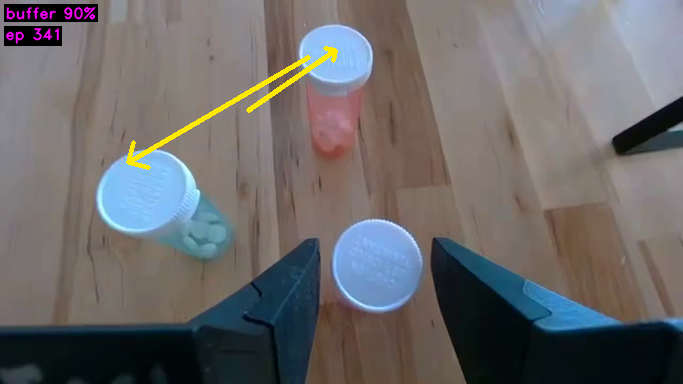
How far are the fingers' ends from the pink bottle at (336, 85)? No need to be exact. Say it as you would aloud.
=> six centimetres
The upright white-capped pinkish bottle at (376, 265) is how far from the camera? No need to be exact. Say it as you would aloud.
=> ten centimetres
